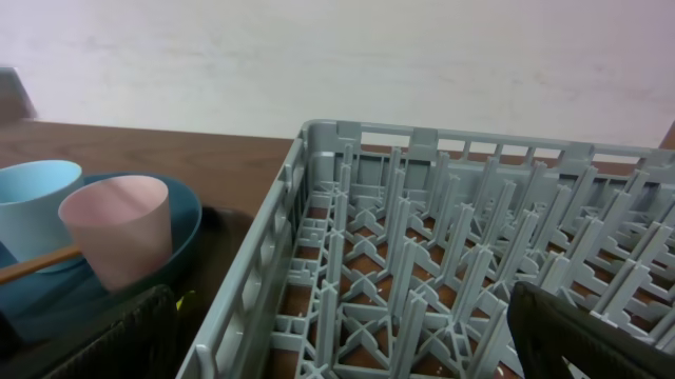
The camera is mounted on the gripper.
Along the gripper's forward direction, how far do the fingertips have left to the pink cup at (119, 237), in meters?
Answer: Approx. 0.135 meters
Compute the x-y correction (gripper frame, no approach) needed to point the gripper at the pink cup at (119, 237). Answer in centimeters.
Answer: Left by 15.6 centimeters and down by 6.3 centimeters
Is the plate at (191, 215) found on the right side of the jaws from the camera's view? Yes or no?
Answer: No
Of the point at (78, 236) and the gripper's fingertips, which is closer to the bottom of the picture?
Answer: The gripper's fingertips
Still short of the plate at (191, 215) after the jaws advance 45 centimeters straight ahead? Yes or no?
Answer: No
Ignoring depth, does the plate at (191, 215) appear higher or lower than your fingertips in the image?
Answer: Higher
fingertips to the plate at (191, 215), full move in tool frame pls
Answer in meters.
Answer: Left by 0.142 meters, down by 0.093 meters and forward by 0.221 meters
